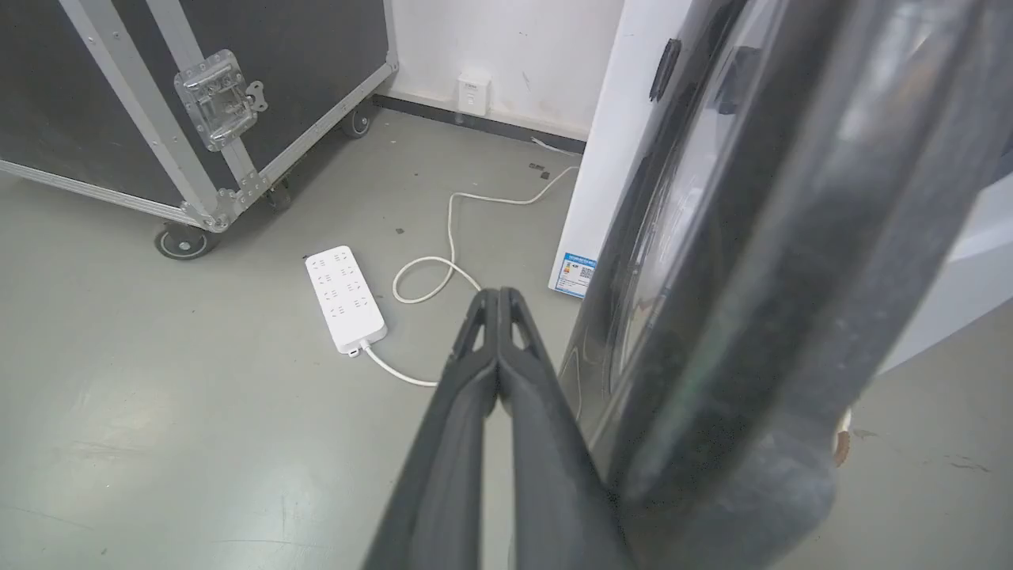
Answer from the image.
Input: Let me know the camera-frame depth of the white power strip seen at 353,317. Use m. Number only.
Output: 0.717
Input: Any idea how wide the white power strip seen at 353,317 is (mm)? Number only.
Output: 93
